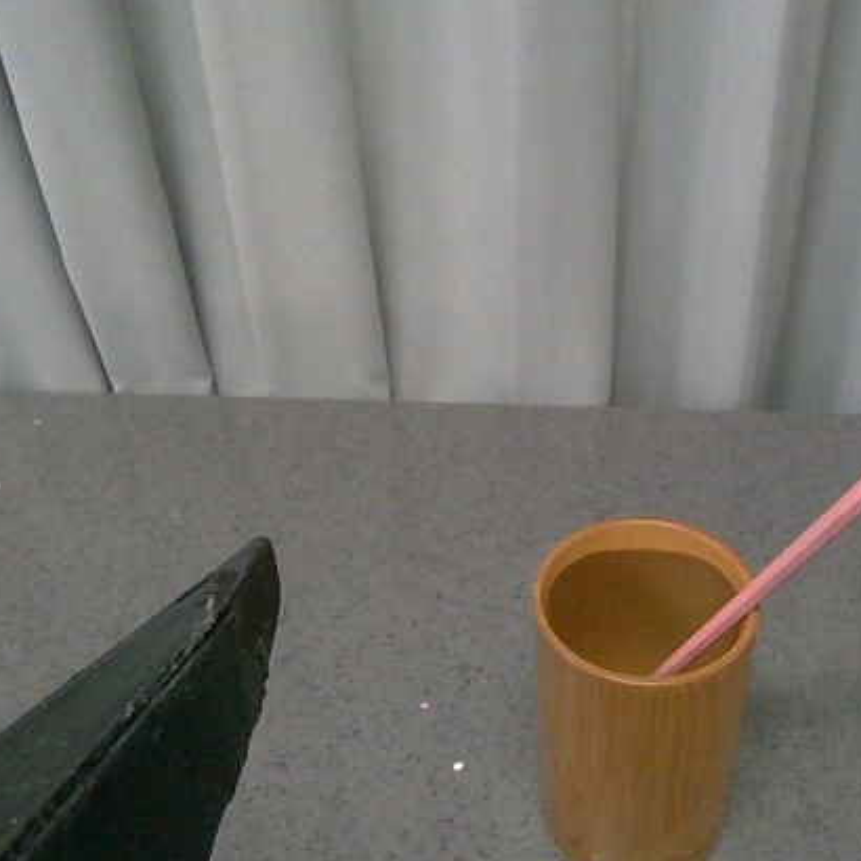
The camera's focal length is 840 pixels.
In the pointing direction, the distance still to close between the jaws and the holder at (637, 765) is 0.11 m.
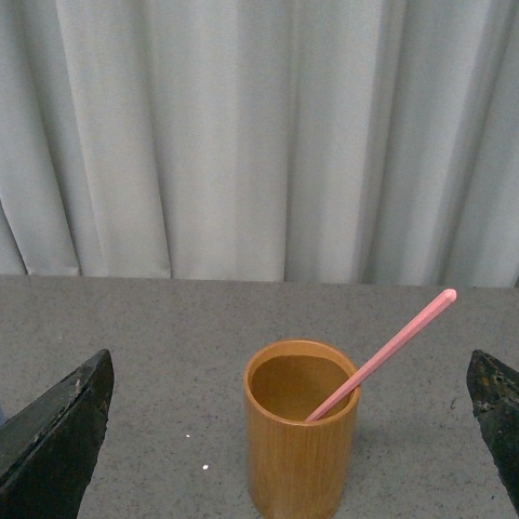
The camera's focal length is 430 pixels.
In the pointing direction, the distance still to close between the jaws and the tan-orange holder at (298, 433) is 0.11 m.
